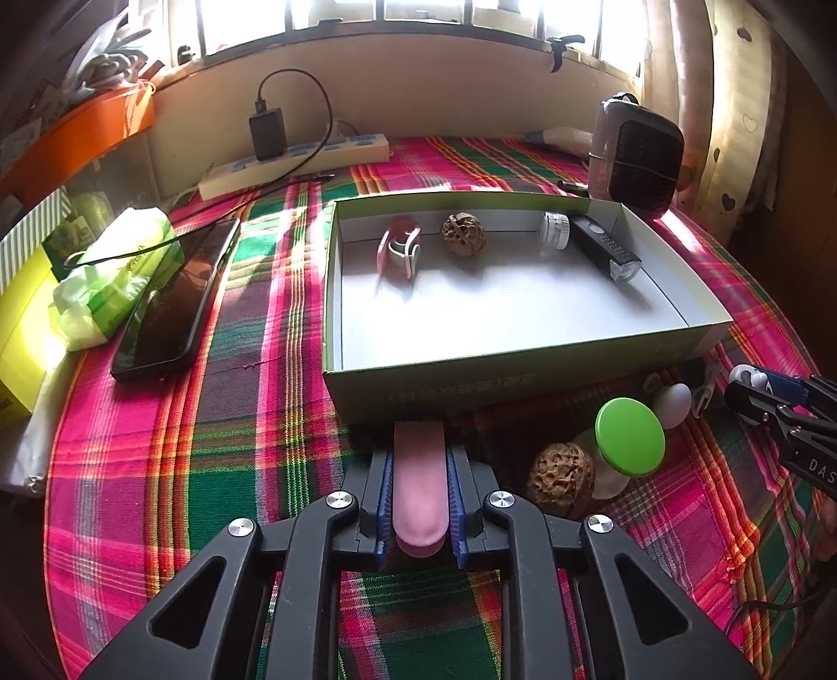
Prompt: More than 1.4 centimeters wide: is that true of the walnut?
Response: Yes

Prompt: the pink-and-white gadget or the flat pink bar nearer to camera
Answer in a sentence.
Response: Looking at the pink-and-white gadget and the flat pink bar, the camera sits closer to the flat pink bar.

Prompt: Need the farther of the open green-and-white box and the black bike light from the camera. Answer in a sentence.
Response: Of the open green-and-white box and the black bike light, the one sitting further away is the black bike light.

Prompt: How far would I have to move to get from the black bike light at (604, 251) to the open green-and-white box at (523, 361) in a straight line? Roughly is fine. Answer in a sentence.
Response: The vector from the black bike light to the open green-and-white box has a length of 14 centimeters.

